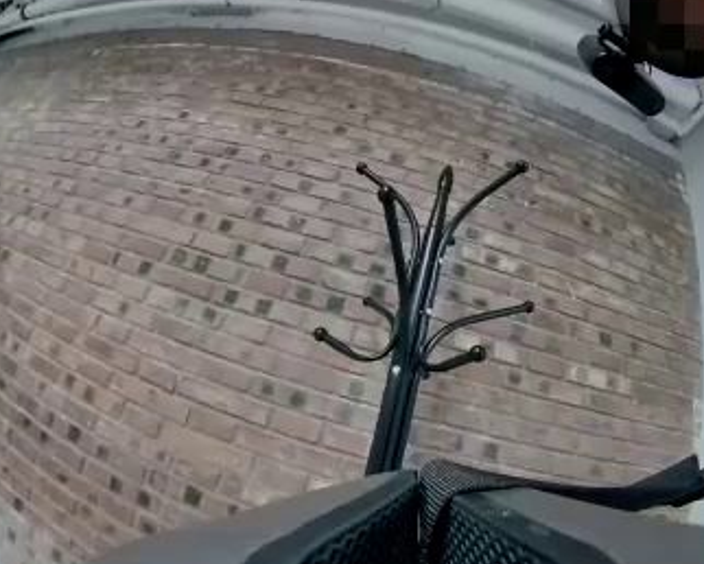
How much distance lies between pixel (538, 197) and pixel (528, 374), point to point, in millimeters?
546

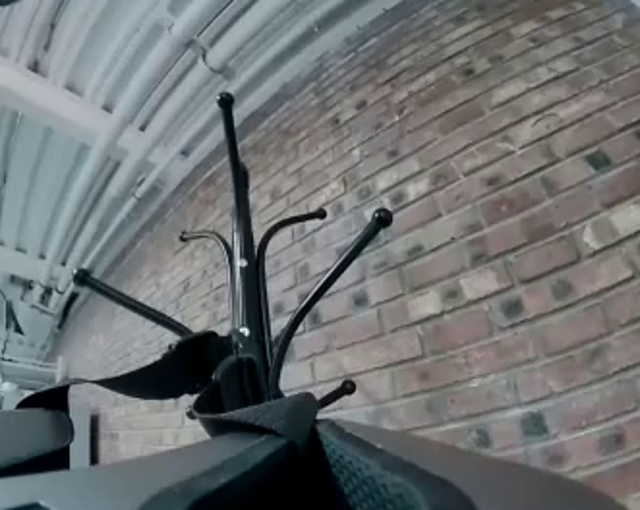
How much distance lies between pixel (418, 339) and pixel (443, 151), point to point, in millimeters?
390

